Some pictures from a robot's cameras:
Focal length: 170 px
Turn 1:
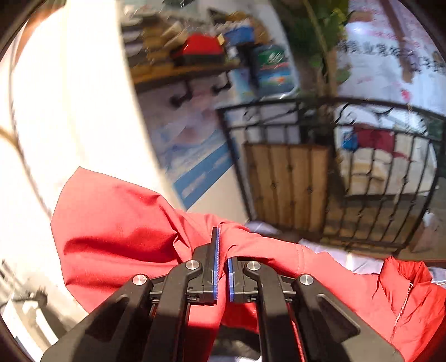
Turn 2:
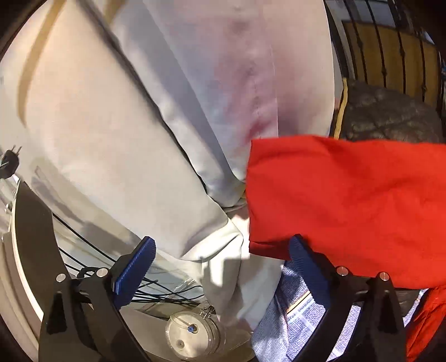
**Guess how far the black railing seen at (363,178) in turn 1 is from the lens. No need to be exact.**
1.02 m.

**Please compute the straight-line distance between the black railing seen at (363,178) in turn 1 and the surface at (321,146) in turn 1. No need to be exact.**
0.65 m.

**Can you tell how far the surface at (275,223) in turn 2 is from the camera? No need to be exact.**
0.16 m.

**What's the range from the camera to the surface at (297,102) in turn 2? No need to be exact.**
0.18 m.

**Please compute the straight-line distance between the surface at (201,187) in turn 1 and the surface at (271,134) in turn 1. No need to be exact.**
0.52 m.

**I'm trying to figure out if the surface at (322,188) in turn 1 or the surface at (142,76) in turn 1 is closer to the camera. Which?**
The surface at (142,76) in turn 1.

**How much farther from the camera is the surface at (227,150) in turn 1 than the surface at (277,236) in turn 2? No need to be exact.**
0.90 m.

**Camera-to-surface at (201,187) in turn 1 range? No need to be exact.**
0.94 m.

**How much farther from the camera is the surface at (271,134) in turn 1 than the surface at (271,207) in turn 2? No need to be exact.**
0.79 m.

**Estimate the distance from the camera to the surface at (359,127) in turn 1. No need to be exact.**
1.17 m.

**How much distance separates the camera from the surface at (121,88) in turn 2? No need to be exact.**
0.11 m.

